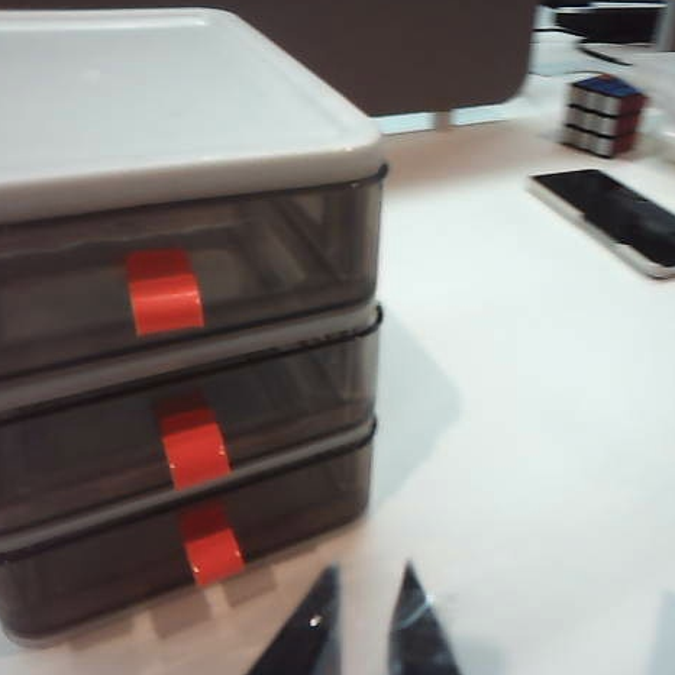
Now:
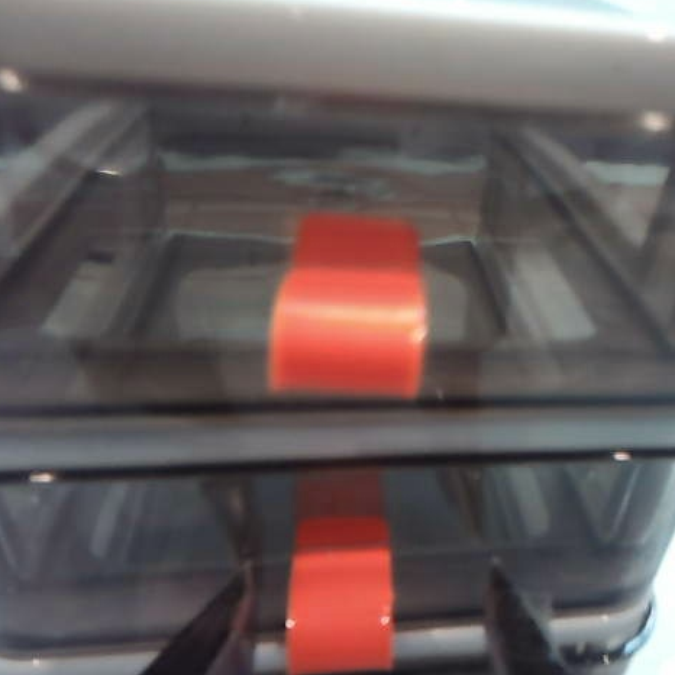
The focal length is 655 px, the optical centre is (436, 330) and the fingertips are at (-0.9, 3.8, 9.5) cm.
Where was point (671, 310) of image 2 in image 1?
[337, 261]
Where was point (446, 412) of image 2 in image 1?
[230, 333]
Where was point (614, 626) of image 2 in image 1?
[357, 434]
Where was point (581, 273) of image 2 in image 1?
[293, 244]
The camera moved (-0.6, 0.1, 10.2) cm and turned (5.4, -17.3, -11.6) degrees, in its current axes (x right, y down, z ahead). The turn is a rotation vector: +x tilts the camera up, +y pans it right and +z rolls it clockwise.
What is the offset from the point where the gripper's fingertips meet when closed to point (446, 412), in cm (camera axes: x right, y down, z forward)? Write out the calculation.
In image 1: (230, 333)
Lens distortion: small, but the parallax is too slight for a reliable depth
Depth ≈ 9.2 cm
Right of the camera = (x − centre x) × depth / focal length = (446 − 436) × 9.2 / 655 = 0.1 cm
Down from the camera = (y − centre y) × depth / focal length = (412 − 330) × 9.2 / 655 = 1.2 cm
From the fingertips = (right, down, depth) − fingertips = (0.1, 1.2, 9.2) − (-0.9, 3.8, 9.5) = (1.0, -2.6, -0.3) cm
Between the fingers? no
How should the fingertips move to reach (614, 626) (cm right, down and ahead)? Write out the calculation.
In image 1: (357, 434)
Lens distortion: small
With the camera's turn undone = (357, 434) rotated by (-5.4, 17.3, 11.6) degrees = (529, 501)
Shift in y = 501 − 626 = -125 px
Pixels from centre = 501 − 330 = 171 px
Depth = (focal length × move down − pixels from centre × move ahead) / shift = (655 × 0.1 − 171 × 10.2) / (-125) = (65.5 − 1744.2) / (-125) = -1678.7 / (-125) = 13.4 cm
Right of the camera = (x − centre x) × depth / focal length = (614 − 436) × 13.4 / 655 = 3.6 cm
Down from the camera = (y − centre y) × depth / focal length = (626 − 330) × 13.4 / 655 = 6.1 cm
From the fingertips = (right, down, depth) − fingertips = (3.6, 6.1, 13.4) − (-0.9, 3.8, 9.5) = (4.5, 2.3, 3.9) cm
Between the fingers? no
